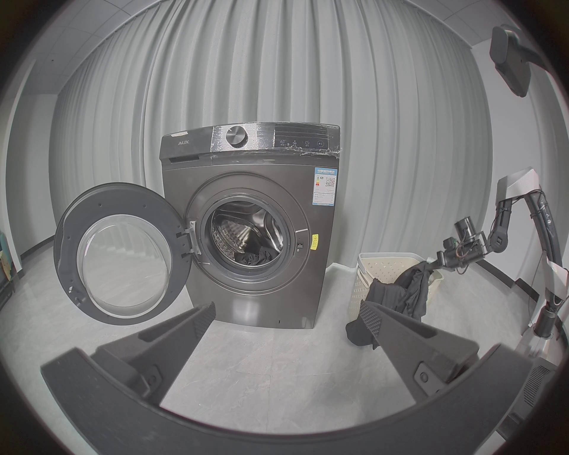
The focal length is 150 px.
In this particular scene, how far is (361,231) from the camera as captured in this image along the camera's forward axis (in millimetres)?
1055

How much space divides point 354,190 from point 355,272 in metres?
0.63

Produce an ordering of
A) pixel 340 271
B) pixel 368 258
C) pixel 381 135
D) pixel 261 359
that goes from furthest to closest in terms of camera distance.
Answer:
pixel 340 271, pixel 381 135, pixel 368 258, pixel 261 359

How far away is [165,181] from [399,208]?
1427 millimetres

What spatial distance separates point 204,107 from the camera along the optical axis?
80.3 centimetres

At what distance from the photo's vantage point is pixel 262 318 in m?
0.63

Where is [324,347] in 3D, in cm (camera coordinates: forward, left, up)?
(56.8, -18.3, -54.8)

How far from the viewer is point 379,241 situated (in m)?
1.07

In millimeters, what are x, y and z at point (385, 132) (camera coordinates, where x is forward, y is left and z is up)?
(834, -699, 648)

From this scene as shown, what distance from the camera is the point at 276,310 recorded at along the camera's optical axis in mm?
610

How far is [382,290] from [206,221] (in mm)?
661

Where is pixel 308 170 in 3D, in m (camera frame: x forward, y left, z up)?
(0.423, -0.068, 0.163)

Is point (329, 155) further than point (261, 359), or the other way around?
point (261, 359)

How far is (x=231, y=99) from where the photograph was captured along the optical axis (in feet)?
2.63

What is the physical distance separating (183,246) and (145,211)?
0.576 ft

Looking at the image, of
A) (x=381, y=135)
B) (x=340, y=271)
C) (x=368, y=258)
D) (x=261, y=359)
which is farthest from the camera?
(x=340, y=271)

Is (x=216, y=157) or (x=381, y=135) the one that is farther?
(x=381, y=135)

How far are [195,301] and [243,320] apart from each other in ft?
0.82

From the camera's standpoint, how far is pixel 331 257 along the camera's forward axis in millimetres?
1169

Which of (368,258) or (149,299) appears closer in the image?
(149,299)

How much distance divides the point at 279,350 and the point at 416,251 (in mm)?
1400

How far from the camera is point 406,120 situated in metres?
0.78

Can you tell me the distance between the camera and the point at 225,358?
49.8 cm
